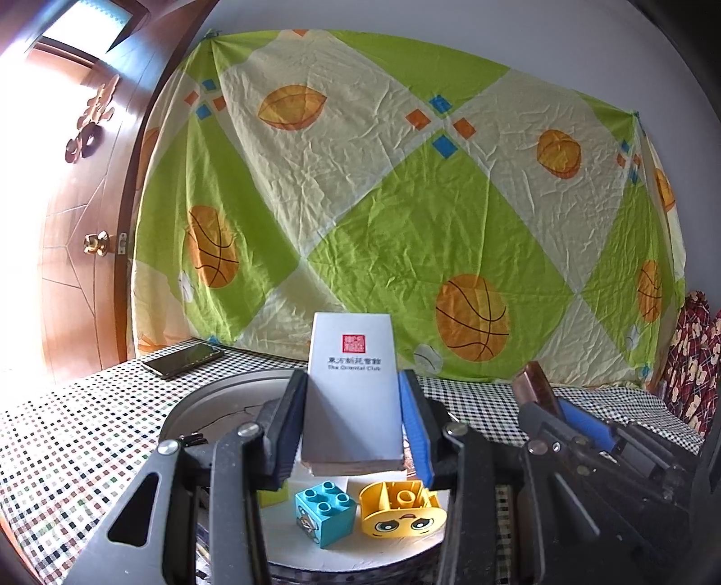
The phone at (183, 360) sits 412mm from the camera.
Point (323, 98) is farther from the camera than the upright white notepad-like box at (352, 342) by 290mm.
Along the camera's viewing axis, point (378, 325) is 136mm out.
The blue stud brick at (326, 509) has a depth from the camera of 145mm.
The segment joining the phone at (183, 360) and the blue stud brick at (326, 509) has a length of 389mm.
